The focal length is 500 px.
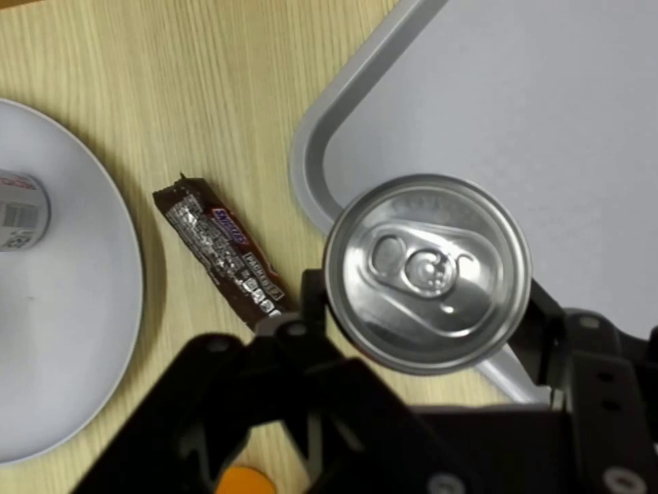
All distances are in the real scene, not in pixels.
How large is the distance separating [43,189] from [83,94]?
0.073 meters

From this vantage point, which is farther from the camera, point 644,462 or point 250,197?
point 250,197

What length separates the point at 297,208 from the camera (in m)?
0.342

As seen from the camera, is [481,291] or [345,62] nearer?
[481,291]

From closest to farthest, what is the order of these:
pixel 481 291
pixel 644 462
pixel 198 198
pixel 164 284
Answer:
pixel 644 462, pixel 481 291, pixel 198 198, pixel 164 284

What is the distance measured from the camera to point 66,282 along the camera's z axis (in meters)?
0.355

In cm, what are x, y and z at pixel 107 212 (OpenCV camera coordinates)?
(-15.4, -2.4, 34.7)

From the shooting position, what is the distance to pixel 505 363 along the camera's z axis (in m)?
0.330

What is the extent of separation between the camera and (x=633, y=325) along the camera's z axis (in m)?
0.326

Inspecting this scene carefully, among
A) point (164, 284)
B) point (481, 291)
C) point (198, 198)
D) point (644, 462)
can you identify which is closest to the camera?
point (644, 462)

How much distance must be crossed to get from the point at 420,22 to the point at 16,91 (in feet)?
0.944

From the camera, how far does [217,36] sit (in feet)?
1.126

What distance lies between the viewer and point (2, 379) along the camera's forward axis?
0.359 meters

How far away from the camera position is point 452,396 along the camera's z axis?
0.337 metres

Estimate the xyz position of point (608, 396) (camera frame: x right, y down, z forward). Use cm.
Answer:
(5.1, 2.7, 9.4)

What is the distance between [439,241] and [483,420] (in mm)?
54

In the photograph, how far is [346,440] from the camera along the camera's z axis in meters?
0.087

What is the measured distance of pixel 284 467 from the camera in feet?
1.139

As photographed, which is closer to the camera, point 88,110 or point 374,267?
point 374,267

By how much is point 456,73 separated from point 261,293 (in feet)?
0.631

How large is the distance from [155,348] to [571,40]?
1.135 ft

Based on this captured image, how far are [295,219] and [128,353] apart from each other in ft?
0.489

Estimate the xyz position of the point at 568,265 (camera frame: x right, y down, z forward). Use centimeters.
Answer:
(15.5, 1.2, 32.9)
